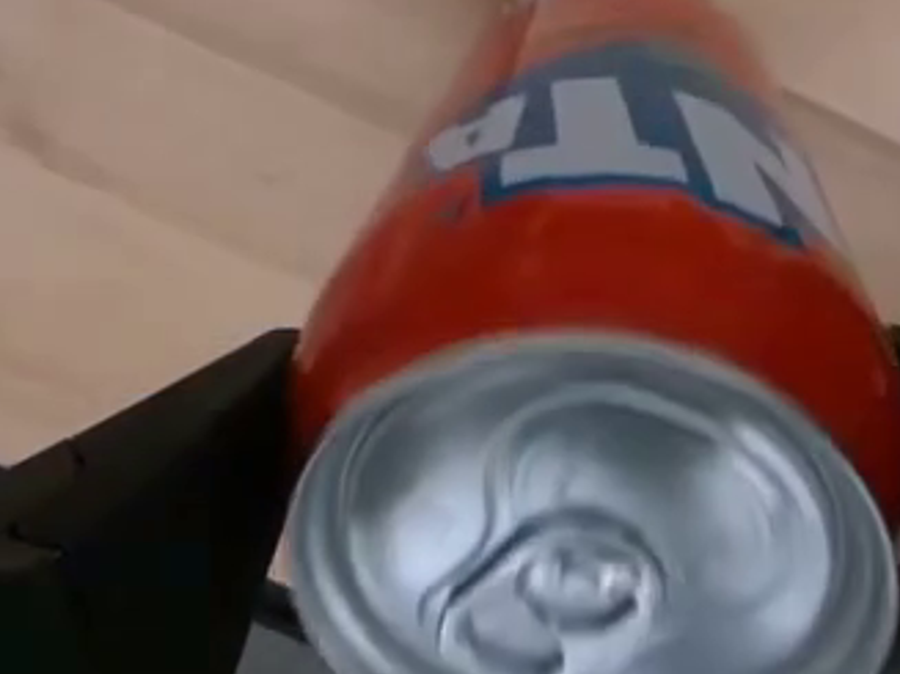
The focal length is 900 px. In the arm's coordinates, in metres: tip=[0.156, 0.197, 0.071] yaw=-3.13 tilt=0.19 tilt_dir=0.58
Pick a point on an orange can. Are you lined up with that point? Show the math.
Orange can: at (598, 339)
Where the gripper would land: (599, 358)
Error right in the picture: about 0.001 m
Error up in the picture: about 0.021 m
Picture right, in the arm's axes = (cos(yaw), sin(yaw)) = (cos(-3.13), sin(-3.13)) = (-1.000, -0.012)
Picture up, in the arm's axes = (-sin(yaw), cos(yaw)) = (0.012, -1.000)
Move = error right * picture right + error up * picture up = 0.001 * (-1.000, -0.012) + 0.021 * (0.012, -1.000) = (-0.001, -0.021) m
New position = tip + move = (0.156, 0.197) + (-0.001, -0.021) = (0.155, 0.176) m
Distance to move = sqrt((-0.001)^2 + (-0.021)^2) = 0.021 m
Lined up (within 0.02 m)? 0.021 >= 0.02, so no
